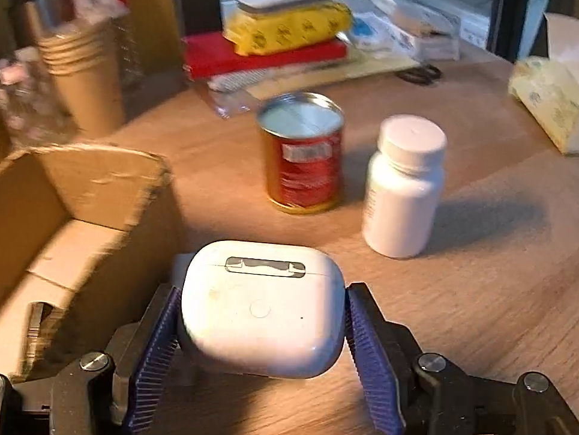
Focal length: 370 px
- From the camera's view, can you rule out the white pill bottle at pixel (405,185) being to the left of the yellow pack?
= yes
- Along the camera's left-right direction, which way would the white pill bottle at pixel (405,185) have to move to get farther from the yellow pack: left or right?
= right
- Sweeping your gaze up the frame from its lower edge, which would you notice first, the yellow pack or the white pill bottle at pixel (405,185)?
= the white pill bottle
- In the OpenGL convention, where the camera looks down the negative z axis, which object has a z value nearer to zero, the yellow pack or the white pill bottle at pixel (405,185)?
= the white pill bottle
